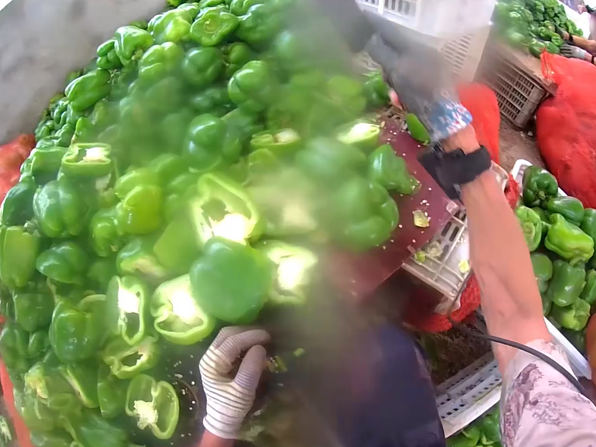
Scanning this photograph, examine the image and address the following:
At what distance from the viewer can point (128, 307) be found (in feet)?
1.04

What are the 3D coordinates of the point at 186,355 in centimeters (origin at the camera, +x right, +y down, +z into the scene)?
(-16.8, 18.7, 34.5)

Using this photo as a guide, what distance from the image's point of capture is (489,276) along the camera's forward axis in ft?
0.75

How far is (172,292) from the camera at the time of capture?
0.34 meters

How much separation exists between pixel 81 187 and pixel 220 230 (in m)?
0.33

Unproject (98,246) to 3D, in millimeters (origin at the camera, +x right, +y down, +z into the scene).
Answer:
(-301, 26, 333)

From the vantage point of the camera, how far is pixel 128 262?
324mm

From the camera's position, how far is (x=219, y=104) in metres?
0.45

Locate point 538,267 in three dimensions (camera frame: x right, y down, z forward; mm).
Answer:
(482, 76, 390)

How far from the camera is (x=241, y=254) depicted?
0.32 m

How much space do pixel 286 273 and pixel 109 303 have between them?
269mm

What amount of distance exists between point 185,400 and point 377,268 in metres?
0.34

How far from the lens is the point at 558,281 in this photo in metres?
0.35

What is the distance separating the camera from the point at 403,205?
15.67 inches

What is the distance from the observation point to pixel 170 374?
13.08 inches
